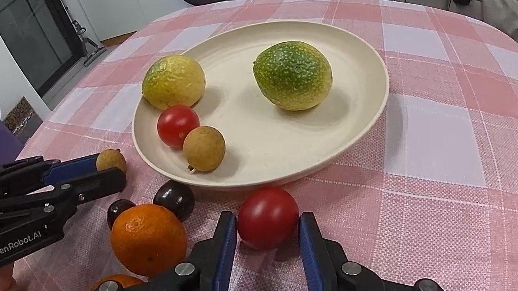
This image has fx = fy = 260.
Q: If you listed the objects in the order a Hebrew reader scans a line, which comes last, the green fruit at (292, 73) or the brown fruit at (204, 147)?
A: The brown fruit.
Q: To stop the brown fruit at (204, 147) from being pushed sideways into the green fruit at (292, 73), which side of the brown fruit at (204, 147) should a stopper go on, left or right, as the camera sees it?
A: Right.
